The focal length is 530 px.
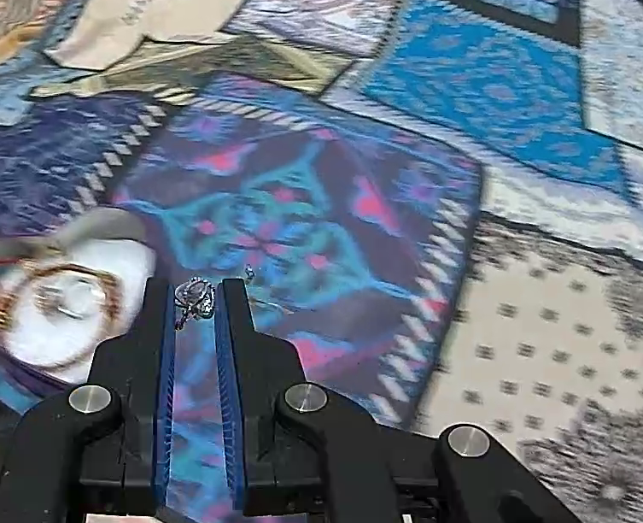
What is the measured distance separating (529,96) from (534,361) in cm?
32.6

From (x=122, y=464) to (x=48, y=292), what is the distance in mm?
190

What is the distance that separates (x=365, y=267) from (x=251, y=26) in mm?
369

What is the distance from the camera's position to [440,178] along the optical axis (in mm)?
309

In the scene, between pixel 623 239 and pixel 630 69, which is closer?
pixel 623 239

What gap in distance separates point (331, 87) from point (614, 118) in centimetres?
31.8

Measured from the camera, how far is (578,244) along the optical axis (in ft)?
0.925

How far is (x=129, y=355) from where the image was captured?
0.090 metres

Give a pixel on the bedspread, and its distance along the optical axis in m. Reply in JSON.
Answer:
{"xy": [585, 328], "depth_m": 0.255}

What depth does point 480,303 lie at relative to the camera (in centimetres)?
25.9

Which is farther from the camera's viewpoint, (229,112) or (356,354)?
(229,112)

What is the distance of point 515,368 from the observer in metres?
0.249

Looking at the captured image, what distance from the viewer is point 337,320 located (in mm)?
253

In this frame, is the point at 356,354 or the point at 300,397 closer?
the point at 300,397

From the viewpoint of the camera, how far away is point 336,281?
0.260 m

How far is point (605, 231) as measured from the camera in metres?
0.295

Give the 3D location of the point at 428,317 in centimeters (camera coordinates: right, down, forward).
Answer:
(5.3, 2.8, 25.5)

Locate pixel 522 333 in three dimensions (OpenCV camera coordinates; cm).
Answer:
(10.3, 3.9, 25.5)
